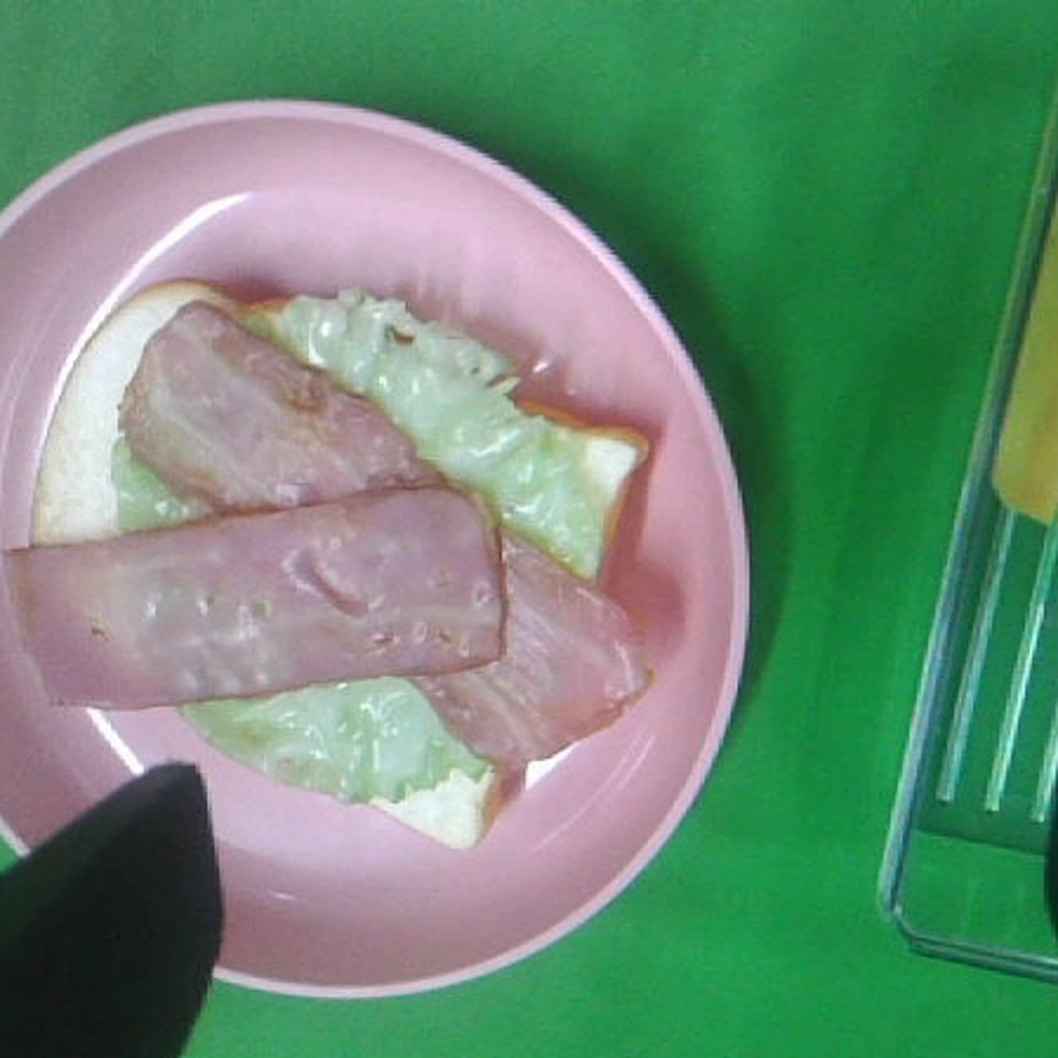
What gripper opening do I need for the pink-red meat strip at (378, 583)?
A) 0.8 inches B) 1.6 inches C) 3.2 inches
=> B
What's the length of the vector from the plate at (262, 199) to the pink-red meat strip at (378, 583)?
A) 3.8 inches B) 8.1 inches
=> A
